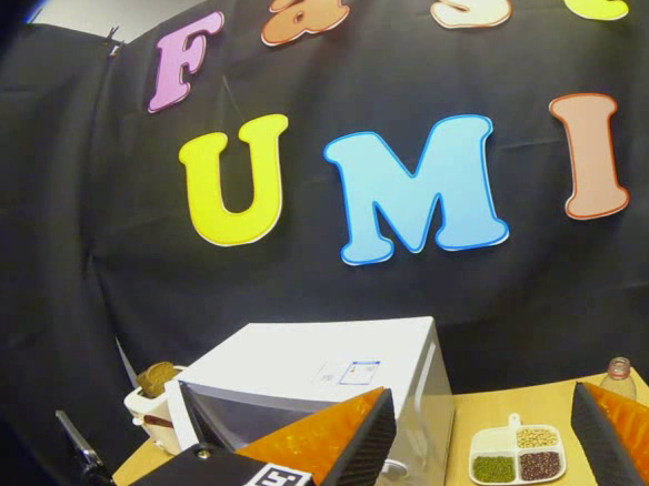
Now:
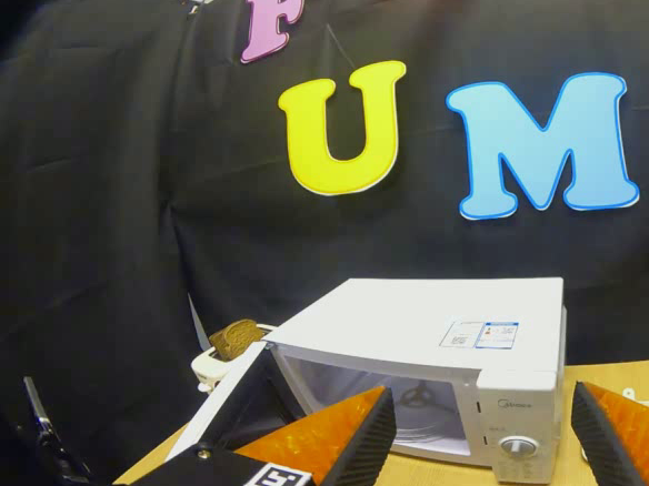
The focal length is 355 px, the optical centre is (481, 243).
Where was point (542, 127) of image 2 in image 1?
[412, 173]
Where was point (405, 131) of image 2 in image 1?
[289, 184]
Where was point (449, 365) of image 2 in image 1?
[322, 399]
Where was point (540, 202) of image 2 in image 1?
[414, 246]
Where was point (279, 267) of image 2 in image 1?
[191, 313]
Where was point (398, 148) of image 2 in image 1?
[282, 200]
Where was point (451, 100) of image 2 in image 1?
[328, 152]
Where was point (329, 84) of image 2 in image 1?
[221, 138]
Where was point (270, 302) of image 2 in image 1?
[185, 345]
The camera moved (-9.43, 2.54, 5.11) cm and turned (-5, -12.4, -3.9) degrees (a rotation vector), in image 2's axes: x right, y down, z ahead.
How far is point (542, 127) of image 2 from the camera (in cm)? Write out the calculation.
In image 1: (412, 173)
Lens distortion: too large to triangulate
Depth ≈ 63.9 cm
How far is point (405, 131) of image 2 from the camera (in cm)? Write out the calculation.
In image 1: (289, 184)
Lens distortion: too large to triangulate
Depth ≈ 67.1 cm
